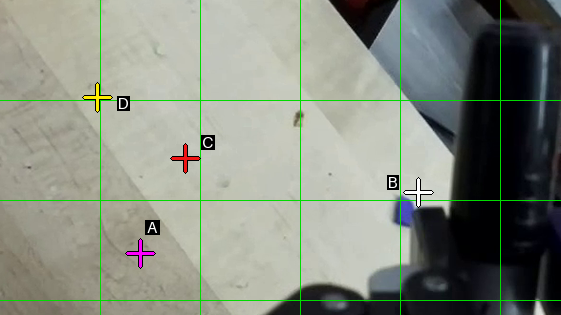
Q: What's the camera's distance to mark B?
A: approx. 0.329 m
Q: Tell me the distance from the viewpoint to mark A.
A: approx. 0.289 m
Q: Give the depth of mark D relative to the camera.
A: approx. 0.313 m
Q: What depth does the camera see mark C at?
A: approx. 0.310 m
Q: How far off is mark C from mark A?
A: approx. 0.046 m
